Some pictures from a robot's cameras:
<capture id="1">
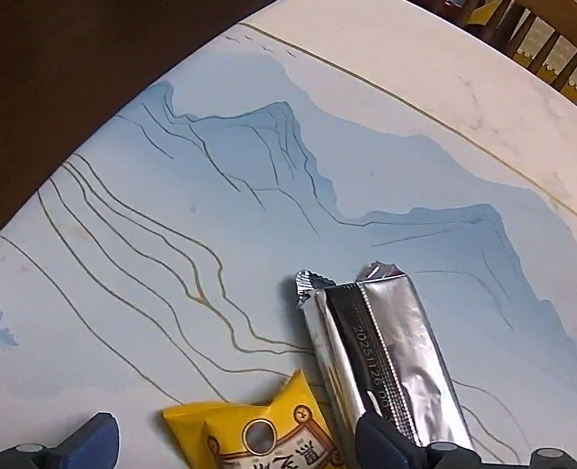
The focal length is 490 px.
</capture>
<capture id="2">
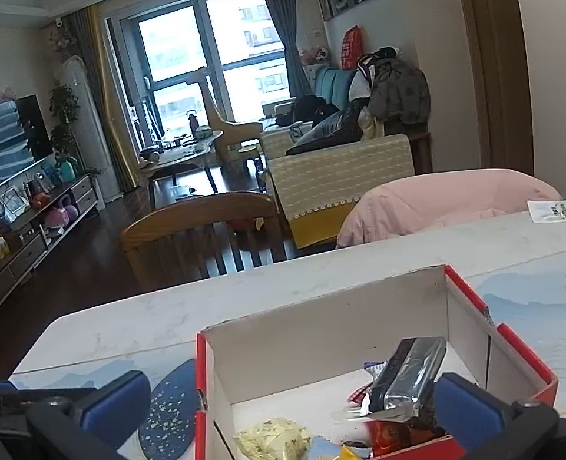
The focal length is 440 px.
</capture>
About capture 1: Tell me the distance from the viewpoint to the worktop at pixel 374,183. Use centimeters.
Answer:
about 25.9cm
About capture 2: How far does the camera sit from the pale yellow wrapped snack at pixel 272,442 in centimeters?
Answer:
about 35.7cm
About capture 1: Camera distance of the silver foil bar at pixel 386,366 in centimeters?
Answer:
about 17.3cm
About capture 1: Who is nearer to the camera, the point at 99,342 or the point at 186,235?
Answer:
the point at 99,342
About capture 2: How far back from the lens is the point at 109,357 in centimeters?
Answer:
about 63.1cm
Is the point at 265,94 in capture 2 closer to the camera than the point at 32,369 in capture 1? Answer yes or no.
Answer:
no
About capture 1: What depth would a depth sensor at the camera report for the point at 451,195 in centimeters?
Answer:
about 27.5cm
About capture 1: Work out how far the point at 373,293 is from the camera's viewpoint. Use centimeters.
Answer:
about 19.0cm
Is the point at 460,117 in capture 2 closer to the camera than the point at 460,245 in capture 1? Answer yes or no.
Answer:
no
